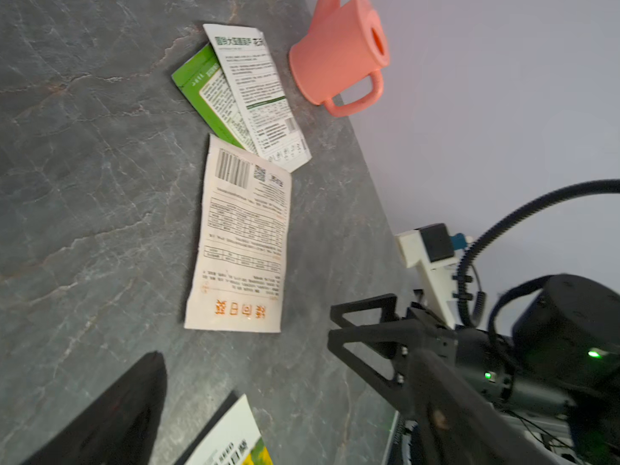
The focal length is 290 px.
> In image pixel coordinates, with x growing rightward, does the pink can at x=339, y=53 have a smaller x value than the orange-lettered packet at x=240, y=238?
no
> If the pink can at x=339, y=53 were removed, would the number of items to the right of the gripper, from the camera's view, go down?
yes
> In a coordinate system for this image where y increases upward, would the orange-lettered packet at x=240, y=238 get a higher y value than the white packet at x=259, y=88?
no
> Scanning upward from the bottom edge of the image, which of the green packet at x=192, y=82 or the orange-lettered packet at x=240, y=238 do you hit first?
the orange-lettered packet
